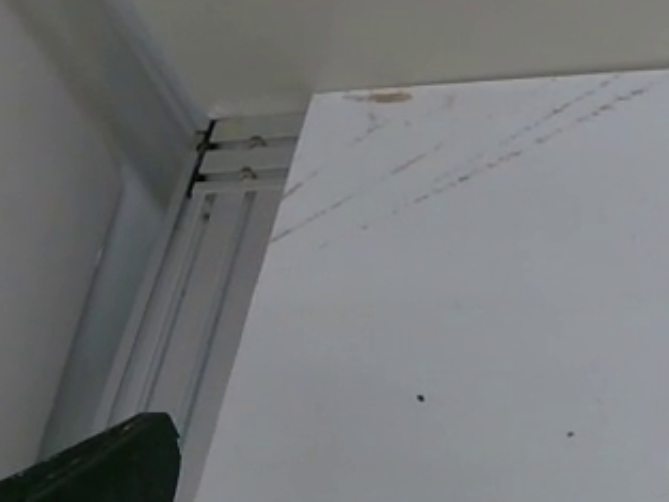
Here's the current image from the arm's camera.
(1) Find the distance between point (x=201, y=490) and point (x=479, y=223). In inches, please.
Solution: About 8.5 inches.
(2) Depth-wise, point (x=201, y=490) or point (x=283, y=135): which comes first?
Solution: Point (x=201, y=490).
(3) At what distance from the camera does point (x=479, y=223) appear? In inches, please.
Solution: About 19.3 inches.
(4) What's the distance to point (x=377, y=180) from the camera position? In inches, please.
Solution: About 21.1 inches.
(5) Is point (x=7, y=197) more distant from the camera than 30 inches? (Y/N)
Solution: N.
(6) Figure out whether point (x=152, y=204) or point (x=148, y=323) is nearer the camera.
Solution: Point (x=148, y=323).
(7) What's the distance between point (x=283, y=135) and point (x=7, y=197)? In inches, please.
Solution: About 7.1 inches.
